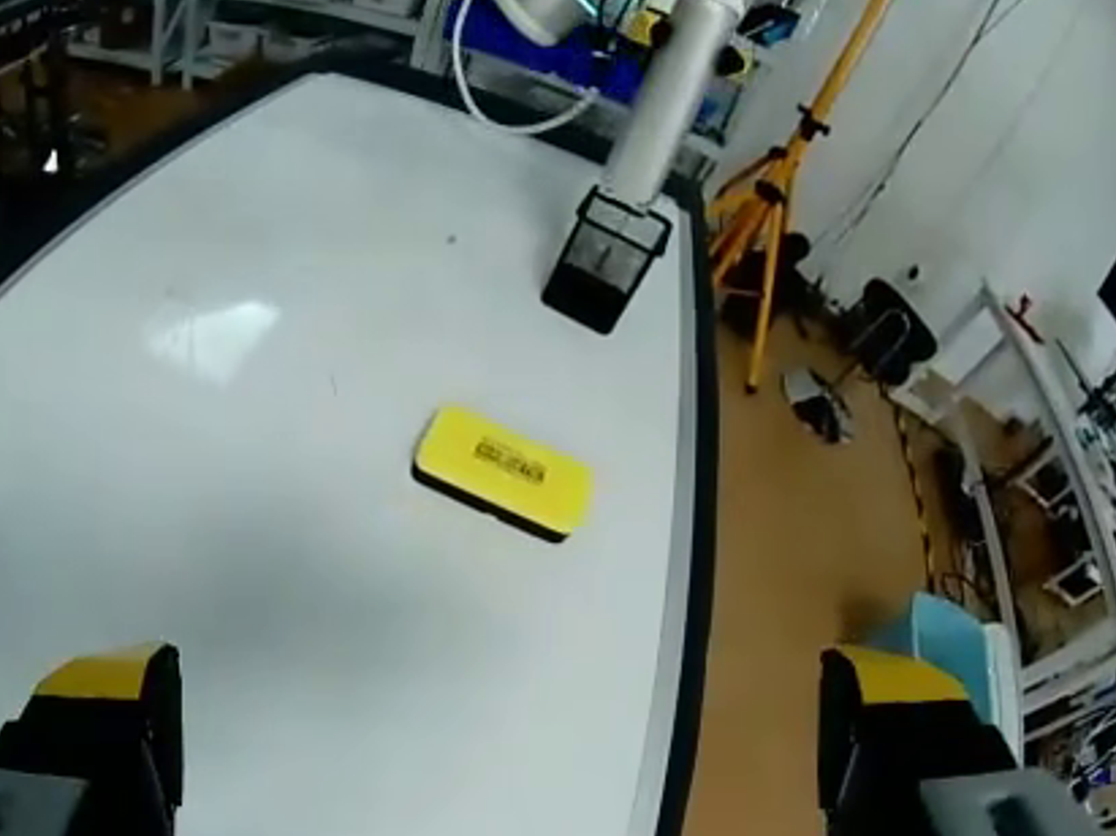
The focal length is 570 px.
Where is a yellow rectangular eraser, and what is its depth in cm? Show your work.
Position in the image: (476, 462)
Edge pixels: (426, 438), (584, 510)
Apparent size = sqrt((584 - 426)**2 + (510 - 438)**2) = 174 px
Real size ~ 10.8 cm
Depth = focal length * real size / apparent size = 570 * 10.8 / 174 = 35.4 cm
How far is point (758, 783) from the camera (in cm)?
100.4
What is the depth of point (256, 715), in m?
0.24
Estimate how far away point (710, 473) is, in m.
0.44
